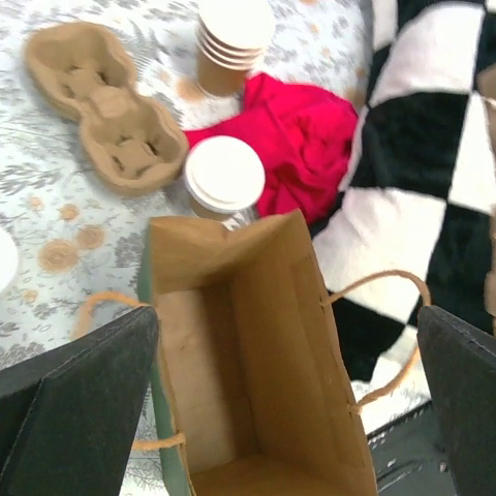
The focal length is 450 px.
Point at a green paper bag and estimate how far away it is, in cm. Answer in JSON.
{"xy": [239, 372], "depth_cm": 52.8}
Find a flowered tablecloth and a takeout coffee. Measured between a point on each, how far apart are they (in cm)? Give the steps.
Flowered tablecloth: at (11, 196), depth ~ 50.6 cm
Takeout coffee: at (225, 174), depth ~ 50.0 cm
Offset across the image ~ 24.8 cm
Depth offset = 50.6 - 50.0 = 0.6 cm
Total distance = sqrt(offset across the image**2 + depth offset**2) = sqrt(24.8**2 + 0.6**2) = 24.8 cm
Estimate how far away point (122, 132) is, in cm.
52.9
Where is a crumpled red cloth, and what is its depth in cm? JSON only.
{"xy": [301, 140], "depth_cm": 62.9}
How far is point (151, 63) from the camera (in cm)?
61.3
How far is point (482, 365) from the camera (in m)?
0.097
